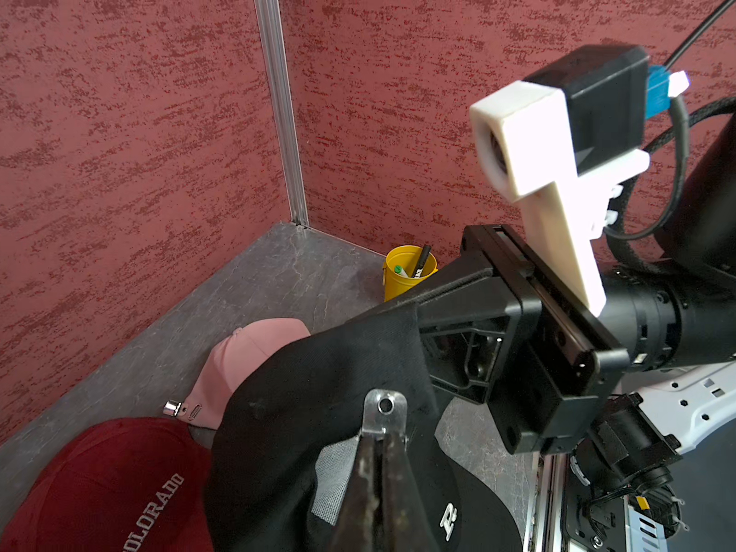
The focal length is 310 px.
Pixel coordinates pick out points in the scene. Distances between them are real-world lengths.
Input: I'm wondering how far the point at <625, 55> is from the point at <198, 382>.
Output: around 598 mm
Input: I'm wondering how far the point at <114, 439> is from the point at <42, 61>.
Output: around 432 mm
Input: I'm wondering how far the point at <363, 286> is from the point at <139, 132>.
Output: around 466 mm
Input: Distance of the point at <363, 286> from the lens?
Output: around 700 mm
Input: Can you tell how far the point at <139, 132> is from the camera?
Output: around 499 mm
Input: Does the point at <625, 55> lie farther from the camera than the point at <198, 382>?
Output: no
Input: Depth reading at the point at <114, 439>?
Output: around 375 mm
